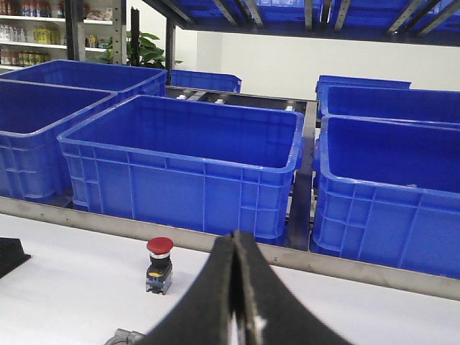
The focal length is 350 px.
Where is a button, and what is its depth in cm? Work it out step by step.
Pixel: (159, 264)
Edge pixels: (158, 293), (160, 237)
Size in pixels = √((160 − 158)² + (293 − 237)²) = 56 px
Real size ≈ 8.3 cm
Depth = focal length × real size ÷ size in pixels = 350 × 8.3 ÷ 56 = 51.9 cm
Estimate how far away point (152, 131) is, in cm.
92.0
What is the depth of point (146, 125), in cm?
91.2
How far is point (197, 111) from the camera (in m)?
0.875
